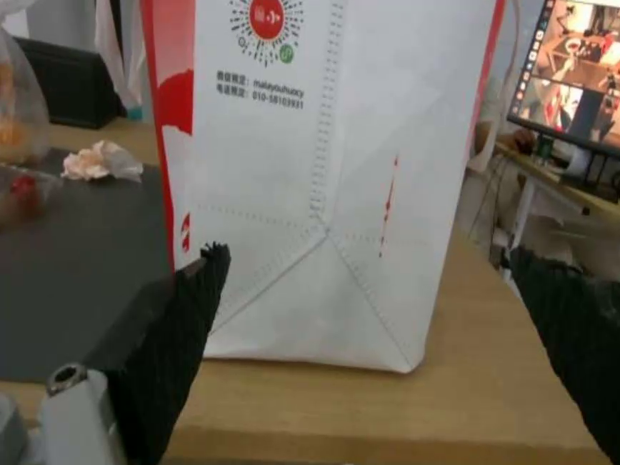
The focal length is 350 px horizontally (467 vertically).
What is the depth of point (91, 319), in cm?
29.7
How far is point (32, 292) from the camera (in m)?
0.309
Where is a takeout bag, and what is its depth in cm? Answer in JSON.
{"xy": [315, 120], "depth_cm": 23.7}
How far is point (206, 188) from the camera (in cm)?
24.7
